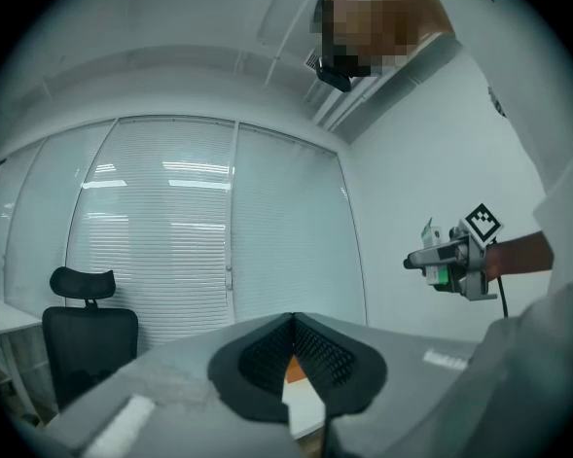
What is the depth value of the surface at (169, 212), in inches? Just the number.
27.5
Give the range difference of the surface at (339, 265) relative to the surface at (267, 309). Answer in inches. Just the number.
10.3
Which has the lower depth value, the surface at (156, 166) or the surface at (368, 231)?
surface at (156, 166)
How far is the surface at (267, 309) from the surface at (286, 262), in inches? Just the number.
12.2
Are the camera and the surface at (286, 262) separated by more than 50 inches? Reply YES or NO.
NO.
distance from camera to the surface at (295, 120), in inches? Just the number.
48.3
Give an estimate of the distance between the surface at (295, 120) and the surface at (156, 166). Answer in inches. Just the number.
48.0
